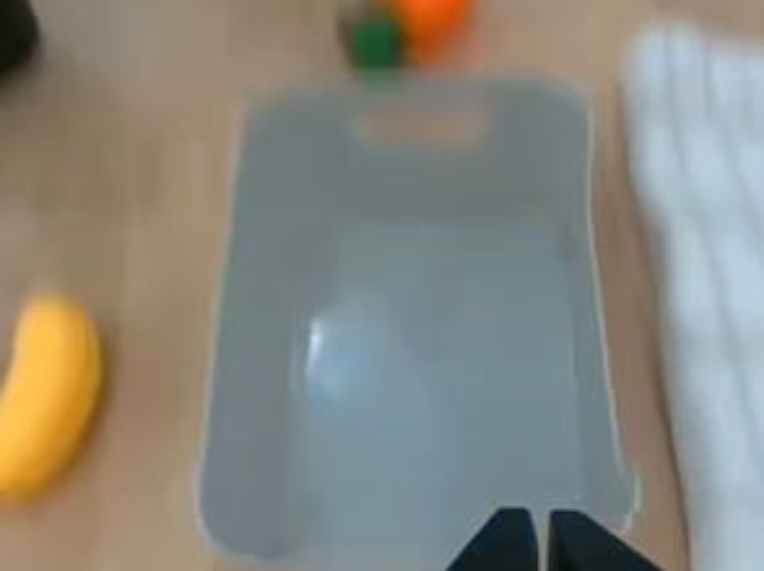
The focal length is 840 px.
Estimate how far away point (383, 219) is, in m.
0.38
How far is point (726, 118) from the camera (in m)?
0.40
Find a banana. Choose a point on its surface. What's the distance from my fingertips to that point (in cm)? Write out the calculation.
Where the fingertips would meet: at (547, 554), depth ≈ 11.0 cm
Banana: at (27, 439), depth ≈ 32.8 cm
Forward = object depth − fingertip depth = 32.8 − 11.0 = 21.8 cm
Right of the fingertips ≈ -18.3 cm
Down from the fingertips ≈ -0.6 cm
Total distance = √(forward² + right² + down²) = √(21.8² + (-18.3)² + (-0.6)²) = 28.5 cm
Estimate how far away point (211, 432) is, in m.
0.26
